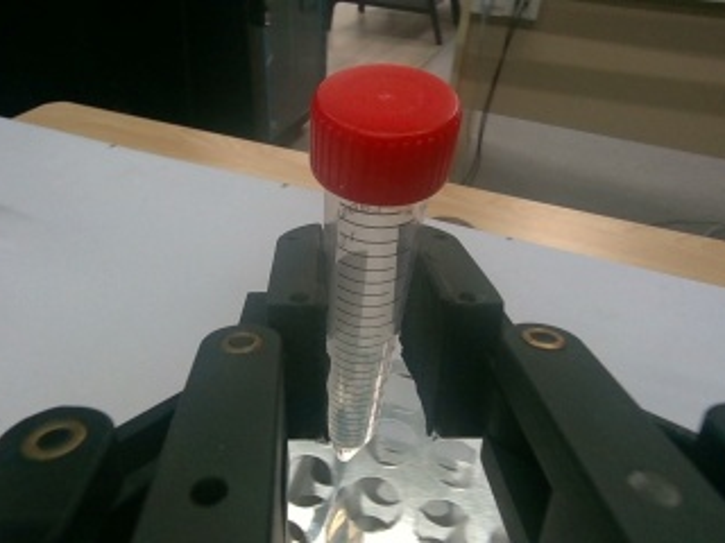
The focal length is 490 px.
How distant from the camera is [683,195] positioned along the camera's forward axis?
1816 millimetres

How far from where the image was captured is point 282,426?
60 millimetres

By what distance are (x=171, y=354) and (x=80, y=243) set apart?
147 mm

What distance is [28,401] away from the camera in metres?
0.260

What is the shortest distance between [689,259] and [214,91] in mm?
1391

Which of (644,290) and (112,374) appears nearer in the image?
(112,374)

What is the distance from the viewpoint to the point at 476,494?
0.165m

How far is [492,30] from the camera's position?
4.350 feet

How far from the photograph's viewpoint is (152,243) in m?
0.374

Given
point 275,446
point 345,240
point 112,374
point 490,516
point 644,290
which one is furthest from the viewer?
point 644,290

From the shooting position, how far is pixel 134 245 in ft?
1.212

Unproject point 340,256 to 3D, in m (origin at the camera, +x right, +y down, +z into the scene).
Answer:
(-0.003, -0.002, 0.077)

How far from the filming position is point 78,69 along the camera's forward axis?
1.133m

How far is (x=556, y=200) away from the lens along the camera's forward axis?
5.685ft

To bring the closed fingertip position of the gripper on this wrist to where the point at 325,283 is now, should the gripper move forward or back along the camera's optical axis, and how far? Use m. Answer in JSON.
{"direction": "back", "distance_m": 0.031}

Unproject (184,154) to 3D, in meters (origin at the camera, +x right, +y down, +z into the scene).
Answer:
(-0.193, -0.127, 0.522)

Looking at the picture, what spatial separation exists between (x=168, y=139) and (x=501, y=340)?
0.554 metres

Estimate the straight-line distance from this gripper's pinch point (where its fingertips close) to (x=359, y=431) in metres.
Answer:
0.032

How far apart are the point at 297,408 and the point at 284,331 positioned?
13mm

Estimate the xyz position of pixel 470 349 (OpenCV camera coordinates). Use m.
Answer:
(0.017, 0.012, 0.079)

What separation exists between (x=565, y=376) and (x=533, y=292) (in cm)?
30.5

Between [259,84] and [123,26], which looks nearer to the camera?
[123,26]

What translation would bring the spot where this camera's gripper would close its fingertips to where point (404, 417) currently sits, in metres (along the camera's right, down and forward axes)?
(0.015, 0.048, 0.073)

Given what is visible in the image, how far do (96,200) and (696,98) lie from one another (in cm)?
139.0

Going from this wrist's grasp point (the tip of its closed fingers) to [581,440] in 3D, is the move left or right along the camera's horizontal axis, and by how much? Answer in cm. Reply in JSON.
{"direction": "right", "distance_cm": 2.3}

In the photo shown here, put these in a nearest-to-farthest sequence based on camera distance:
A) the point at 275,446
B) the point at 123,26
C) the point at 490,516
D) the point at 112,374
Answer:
1. the point at 275,446
2. the point at 490,516
3. the point at 112,374
4. the point at 123,26

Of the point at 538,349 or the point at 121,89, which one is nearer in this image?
the point at 538,349
